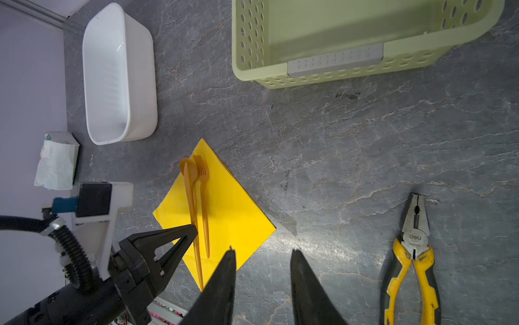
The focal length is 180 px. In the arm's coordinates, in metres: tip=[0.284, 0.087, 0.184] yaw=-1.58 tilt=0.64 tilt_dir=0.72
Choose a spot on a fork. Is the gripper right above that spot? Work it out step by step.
Fork: pixel (200, 164)
Spot straight below the gripper: (315, 194)
Error right in the picture ~ -0.204 m
Error up in the picture ~ 0.035 m
Picture right, in the arm's axes = (cos(yaw), sin(yaw)) = (cos(-1.58), sin(-1.58)) = (-0.009, -1.000)
Picture up, in the arm's axes = (-sin(yaw), cos(yaw)) = (1.000, -0.009)
Move = error right * picture right + error up * picture up = -0.204 * (-0.009, -1.000) + 0.035 * (1.000, -0.009) = (0.037, 0.204) m
Goal = tip + move = (0.284, 0.087) + (0.037, 0.204) = (0.321, 0.291) m
Length of the move = sqrt(0.037**2 + 0.204**2) = 0.207 m
Lined up (within 0.02 m)? 0.207 >= 0.02, so no
